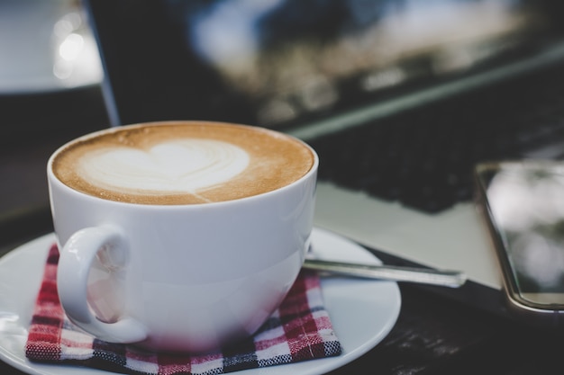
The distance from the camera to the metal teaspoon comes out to 38.5 cm.
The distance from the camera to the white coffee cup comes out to 32.1 cm.
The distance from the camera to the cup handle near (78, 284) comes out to 31.4 cm.
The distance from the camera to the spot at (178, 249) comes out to 32.3 cm.
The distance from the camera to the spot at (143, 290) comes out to 33.1 cm.
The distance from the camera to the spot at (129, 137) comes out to 39.9 cm.
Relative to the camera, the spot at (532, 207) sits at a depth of 44.6 cm.
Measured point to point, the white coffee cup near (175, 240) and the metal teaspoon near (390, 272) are 10.4 cm apart.
